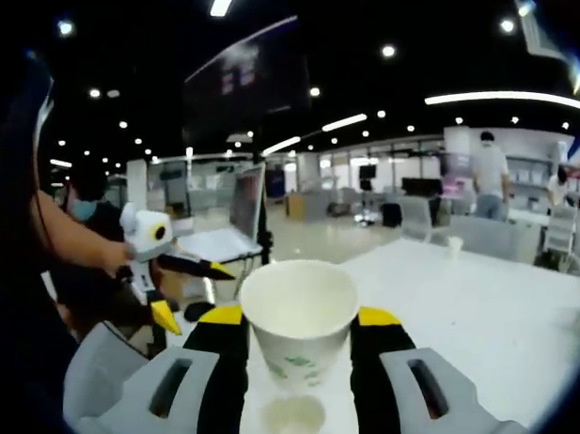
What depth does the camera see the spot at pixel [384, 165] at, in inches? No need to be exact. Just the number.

219

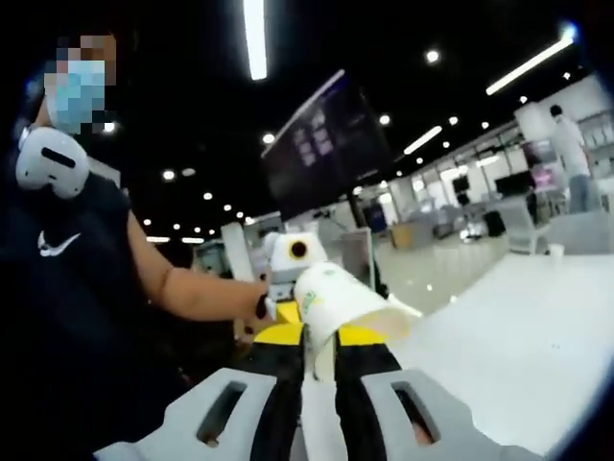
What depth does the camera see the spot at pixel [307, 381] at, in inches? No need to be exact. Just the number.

20

